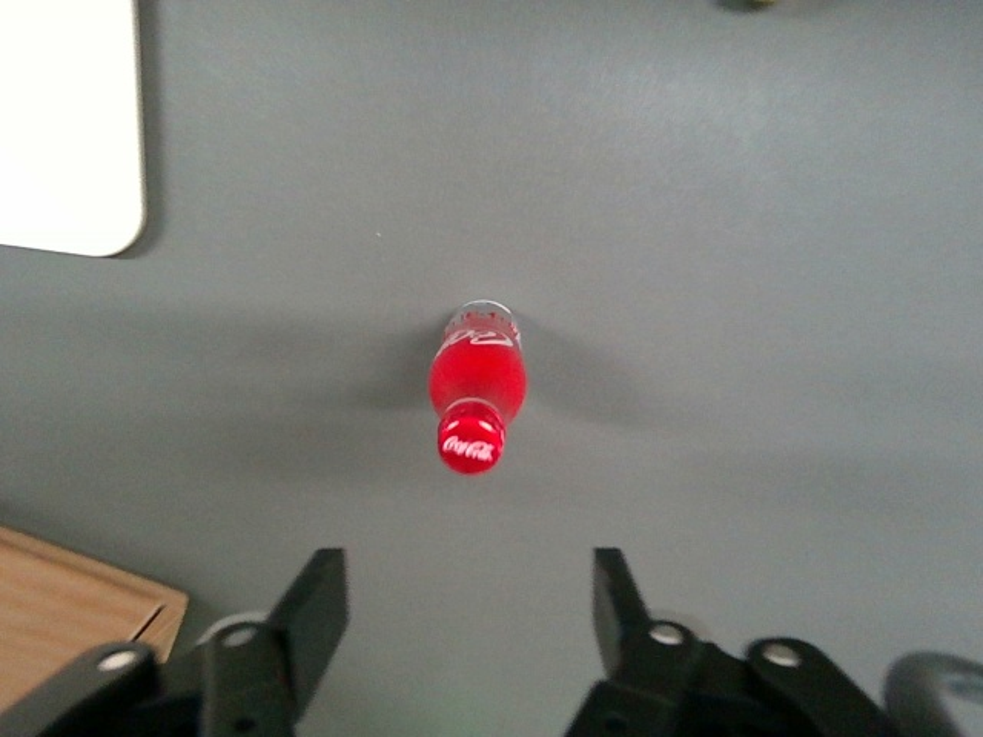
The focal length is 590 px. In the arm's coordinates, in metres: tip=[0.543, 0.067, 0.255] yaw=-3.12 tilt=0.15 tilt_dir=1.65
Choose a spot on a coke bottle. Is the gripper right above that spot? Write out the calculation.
Coke bottle: at (476, 372)
Going straight down, the gripper lands at: (472, 445)
Offset right in the picture ≈ 0.001 m
Offset up in the picture ≈ 0.016 m
Picture right, in the arm's axes = (cos(yaw), sin(yaw)) = (cos(-3.12), sin(-3.12)) = (-1.000, -0.022)
Picture up, in the arm's axes = (-sin(yaw), cos(yaw)) = (0.022, -1.000)
Move = offset right · picture right + offset up · picture up = 0.001 · (-1.000, -0.022) + 0.016 · (0.022, -1.000) = (-0.001, -0.016) m
New position = tip + move = (0.543, 0.067) + (-0.001, -0.016) = (0.542, 0.051) m
Length of the move = √((-0.001)² + (-0.016)²) = 0.016 m
Lined up (within 0.02 m)? 0.016 < 0.02, so yes
